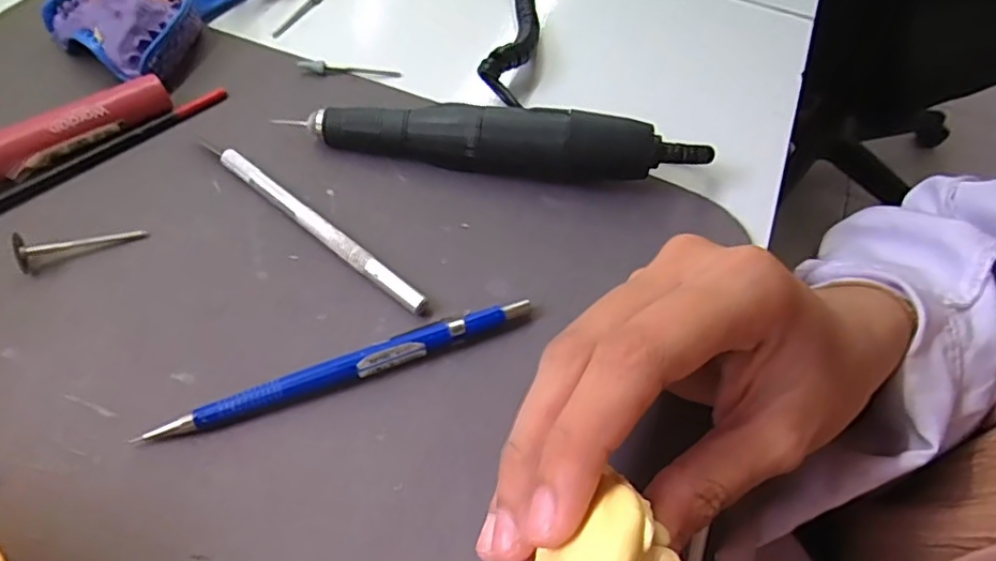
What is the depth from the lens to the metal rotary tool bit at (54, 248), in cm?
24.3
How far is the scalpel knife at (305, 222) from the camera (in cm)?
25.5
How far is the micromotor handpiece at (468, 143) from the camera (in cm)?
27.1
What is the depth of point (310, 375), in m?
0.216
